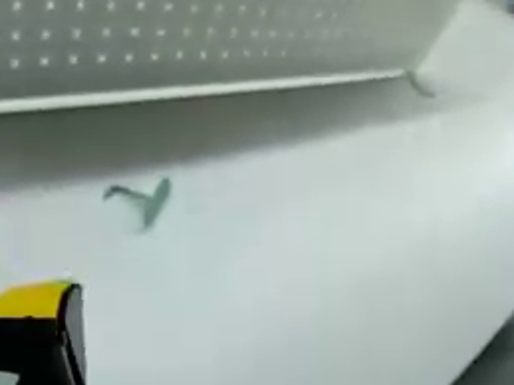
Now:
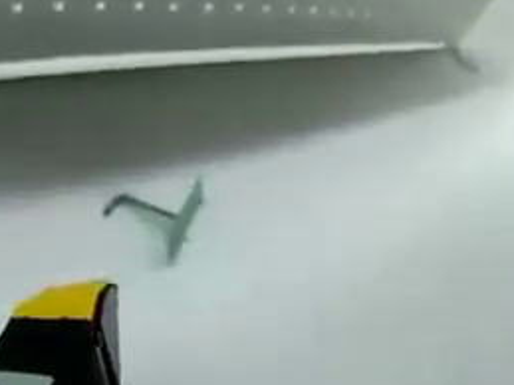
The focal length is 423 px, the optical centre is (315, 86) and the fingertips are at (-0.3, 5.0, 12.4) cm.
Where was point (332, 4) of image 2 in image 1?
[292, 40]
